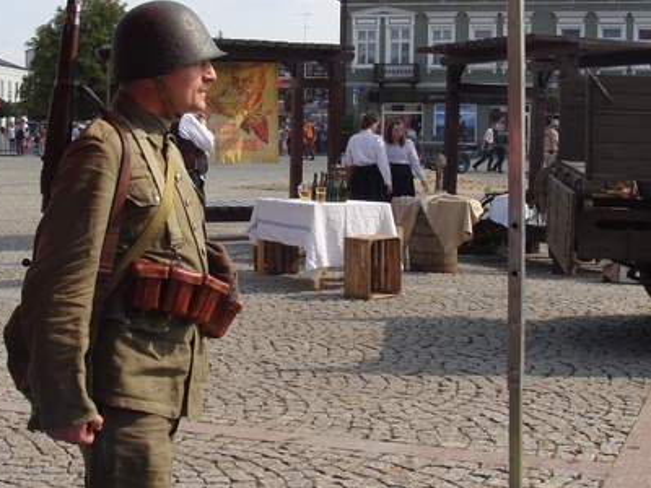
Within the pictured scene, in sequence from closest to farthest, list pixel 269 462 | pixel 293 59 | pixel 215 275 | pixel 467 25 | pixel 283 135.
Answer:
pixel 215 275, pixel 269 462, pixel 293 59, pixel 283 135, pixel 467 25

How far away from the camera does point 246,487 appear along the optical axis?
512 centimetres

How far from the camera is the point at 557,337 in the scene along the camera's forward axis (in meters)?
9.03

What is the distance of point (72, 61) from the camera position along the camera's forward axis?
122 inches

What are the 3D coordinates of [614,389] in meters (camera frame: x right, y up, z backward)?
(1.73, -0.87, -7.22)

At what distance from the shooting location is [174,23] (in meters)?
2.87

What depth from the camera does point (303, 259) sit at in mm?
12442

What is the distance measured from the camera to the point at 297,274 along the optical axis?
1249 cm

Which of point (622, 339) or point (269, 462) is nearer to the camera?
point (269, 462)

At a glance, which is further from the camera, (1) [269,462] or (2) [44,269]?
(1) [269,462]

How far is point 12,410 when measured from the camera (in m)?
6.34

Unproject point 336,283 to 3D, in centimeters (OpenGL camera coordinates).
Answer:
(11, -40, -1192)

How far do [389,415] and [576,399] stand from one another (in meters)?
1.20

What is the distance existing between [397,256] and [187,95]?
8.20m

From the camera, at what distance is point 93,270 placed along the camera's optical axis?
8.75 ft

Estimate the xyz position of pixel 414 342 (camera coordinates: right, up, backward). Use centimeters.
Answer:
(64, -71, -870)

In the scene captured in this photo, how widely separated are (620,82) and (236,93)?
770 cm

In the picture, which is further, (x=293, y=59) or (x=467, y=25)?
(x=467, y=25)

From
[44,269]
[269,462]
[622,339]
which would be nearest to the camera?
[44,269]

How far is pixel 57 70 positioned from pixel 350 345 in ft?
18.4

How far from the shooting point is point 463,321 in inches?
382

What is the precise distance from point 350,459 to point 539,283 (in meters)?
7.05

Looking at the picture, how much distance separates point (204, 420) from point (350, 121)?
175 feet
